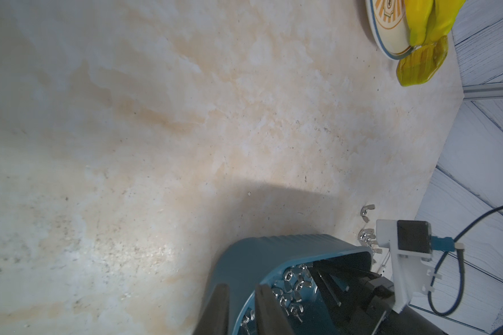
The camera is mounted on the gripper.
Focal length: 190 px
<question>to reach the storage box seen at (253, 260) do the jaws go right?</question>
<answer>yes</answer>
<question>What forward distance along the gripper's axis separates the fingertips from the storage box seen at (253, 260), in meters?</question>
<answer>about 0.06 m</answer>
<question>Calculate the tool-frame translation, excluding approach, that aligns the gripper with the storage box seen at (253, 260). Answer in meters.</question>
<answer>right by 0.02 m, down by 0.05 m</answer>
